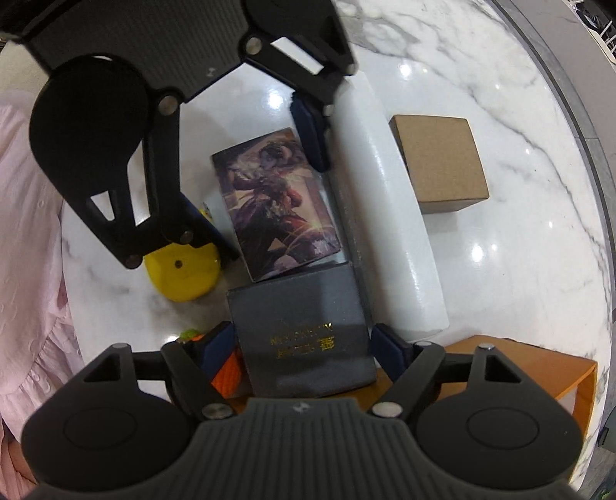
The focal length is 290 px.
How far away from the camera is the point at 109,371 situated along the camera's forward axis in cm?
7.1

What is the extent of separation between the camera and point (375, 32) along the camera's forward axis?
19.8cm

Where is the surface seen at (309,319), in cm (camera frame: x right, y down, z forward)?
(0.0, 2.6, 13.0)

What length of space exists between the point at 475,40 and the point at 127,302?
39.5 cm

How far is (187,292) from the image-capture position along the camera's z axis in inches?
6.47

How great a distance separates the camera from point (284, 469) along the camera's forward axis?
0.04 meters

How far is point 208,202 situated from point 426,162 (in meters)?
0.14

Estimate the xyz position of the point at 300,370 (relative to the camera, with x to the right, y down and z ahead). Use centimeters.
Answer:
(-0.5, 5.0, 12.7)

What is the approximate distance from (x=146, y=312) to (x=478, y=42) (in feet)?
1.26

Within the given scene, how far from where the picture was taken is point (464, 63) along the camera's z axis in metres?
0.18

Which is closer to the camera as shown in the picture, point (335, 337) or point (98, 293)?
point (335, 337)

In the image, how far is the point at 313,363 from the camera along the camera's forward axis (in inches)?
5.03

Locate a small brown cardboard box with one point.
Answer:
(439, 162)

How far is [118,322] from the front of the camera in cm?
18.8

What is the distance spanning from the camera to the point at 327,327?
12.9 centimetres

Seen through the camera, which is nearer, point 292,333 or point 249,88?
point 292,333

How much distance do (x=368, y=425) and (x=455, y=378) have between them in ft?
0.15

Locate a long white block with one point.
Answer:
(389, 223)

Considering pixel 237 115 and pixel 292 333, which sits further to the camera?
pixel 237 115
